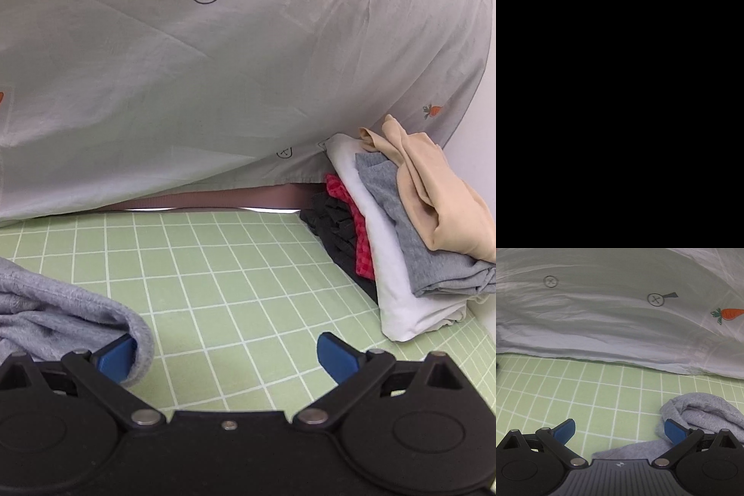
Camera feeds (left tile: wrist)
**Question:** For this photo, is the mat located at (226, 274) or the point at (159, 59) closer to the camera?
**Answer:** The point at (159, 59).

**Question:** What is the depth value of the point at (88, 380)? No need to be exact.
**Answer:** 6 centimeters.

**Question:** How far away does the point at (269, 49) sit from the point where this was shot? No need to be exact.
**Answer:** 27 centimeters.

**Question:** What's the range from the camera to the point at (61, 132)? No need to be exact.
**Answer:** 25 centimeters.

